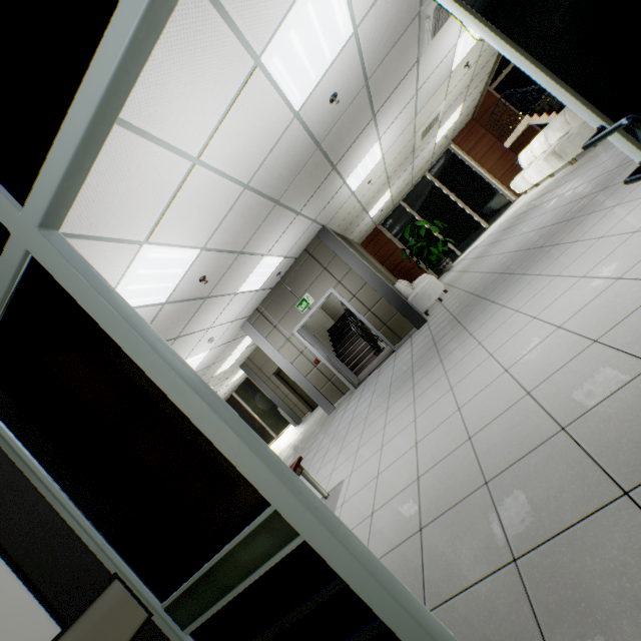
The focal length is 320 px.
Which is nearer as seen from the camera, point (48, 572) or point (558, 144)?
point (48, 572)

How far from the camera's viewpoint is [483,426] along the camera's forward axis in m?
2.26

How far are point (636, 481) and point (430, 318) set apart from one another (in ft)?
20.5

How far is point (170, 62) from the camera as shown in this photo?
2.20 m

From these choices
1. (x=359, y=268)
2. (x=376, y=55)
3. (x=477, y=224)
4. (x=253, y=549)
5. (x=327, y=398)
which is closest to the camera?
(x=253, y=549)

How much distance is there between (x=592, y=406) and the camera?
5.30ft

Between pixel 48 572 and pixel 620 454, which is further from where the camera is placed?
pixel 620 454

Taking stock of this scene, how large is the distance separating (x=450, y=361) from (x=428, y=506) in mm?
2163

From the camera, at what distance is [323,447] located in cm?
593

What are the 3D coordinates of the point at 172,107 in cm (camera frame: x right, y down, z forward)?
(-113, -163, 246)

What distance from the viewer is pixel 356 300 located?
25.2 ft

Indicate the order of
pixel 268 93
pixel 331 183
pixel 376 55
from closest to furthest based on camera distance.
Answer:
pixel 268 93 → pixel 376 55 → pixel 331 183

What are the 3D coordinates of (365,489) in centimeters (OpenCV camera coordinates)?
(42, 160, 303)

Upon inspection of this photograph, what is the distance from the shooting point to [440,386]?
11.6 ft

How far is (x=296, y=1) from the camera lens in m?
2.62

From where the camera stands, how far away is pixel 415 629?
2.61 ft

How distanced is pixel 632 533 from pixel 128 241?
12.8ft

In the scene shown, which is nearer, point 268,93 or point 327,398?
point 268,93

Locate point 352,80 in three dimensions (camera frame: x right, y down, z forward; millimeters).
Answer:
(399, -3032, 4051)

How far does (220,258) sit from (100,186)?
2394 millimetres

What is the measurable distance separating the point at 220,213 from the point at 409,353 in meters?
4.19

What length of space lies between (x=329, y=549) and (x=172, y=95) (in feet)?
9.73

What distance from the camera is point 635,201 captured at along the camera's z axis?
3121 mm
